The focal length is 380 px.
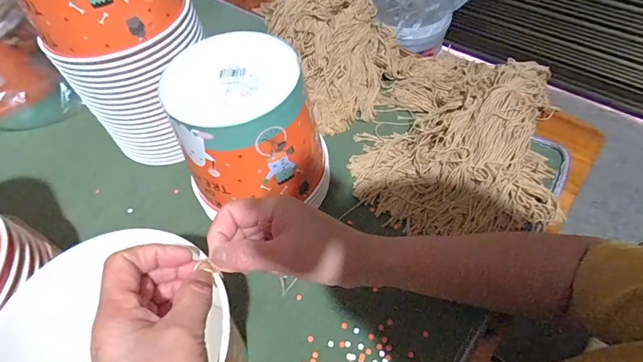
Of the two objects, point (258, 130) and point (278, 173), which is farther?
point (278, 173)

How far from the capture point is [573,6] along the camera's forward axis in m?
1.316

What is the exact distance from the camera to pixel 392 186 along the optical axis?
17.76 inches

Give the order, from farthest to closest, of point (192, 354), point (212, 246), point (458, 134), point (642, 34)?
point (642, 34) → point (458, 134) → point (212, 246) → point (192, 354)

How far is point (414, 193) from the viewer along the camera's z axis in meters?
0.433

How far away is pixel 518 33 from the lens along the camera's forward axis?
4.965 ft

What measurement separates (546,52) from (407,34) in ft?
2.100

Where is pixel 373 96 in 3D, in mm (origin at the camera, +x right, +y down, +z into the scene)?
(75, -121, 536)

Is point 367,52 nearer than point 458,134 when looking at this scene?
No

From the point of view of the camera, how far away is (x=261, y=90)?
13.53 inches

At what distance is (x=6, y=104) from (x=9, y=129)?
2.57 inches

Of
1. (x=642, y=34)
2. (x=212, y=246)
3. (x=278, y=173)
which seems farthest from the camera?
(x=642, y=34)

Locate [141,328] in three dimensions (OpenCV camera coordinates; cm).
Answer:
(-9.5, 7.8, 20.1)

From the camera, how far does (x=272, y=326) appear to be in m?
0.380

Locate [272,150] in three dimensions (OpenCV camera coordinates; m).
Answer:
(-0.045, -0.028, 0.345)

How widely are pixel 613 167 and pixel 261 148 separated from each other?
139.3cm

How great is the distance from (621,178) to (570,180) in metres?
1.048

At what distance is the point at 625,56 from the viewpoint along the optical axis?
1306 millimetres

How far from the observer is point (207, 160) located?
34.8cm

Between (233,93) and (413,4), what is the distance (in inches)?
41.92

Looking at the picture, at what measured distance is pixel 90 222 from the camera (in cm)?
46.2

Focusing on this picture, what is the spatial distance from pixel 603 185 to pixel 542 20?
2.146ft

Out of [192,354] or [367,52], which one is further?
[367,52]
